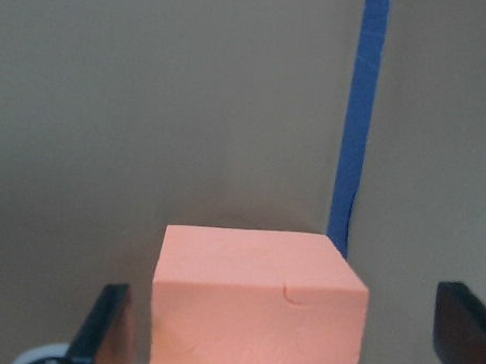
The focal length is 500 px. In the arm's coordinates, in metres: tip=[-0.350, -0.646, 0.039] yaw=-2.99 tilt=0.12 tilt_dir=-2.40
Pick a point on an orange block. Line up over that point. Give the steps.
Orange block: pixel (260, 310)
Spot straight below the gripper: (282, 297)
Error right in the picture ≈ -0.009 m
Error up in the picture ≈ 0.003 m
Picture right, in the arm's axes = (cos(yaw), sin(yaw)) = (cos(-2.99), sin(-2.99)) = (-0.989, -0.151)
Picture up, in the arm's axes = (-sin(yaw), cos(yaw)) = (0.151, -0.989)
Move = error right × picture right + error up × picture up = -0.009 × (-0.989, -0.151) + 0.003 × (0.151, -0.989) = (0.009, -0.002) m
Target = tip + move = (-0.350, -0.646) + (0.009, -0.002) = (-0.341, -0.648) m
Length of the move = √(0.009² + (-0.002)²) = 0.009 m
Lined up before moving (within 0.02 m)? 0.009 < 0.02, so yes
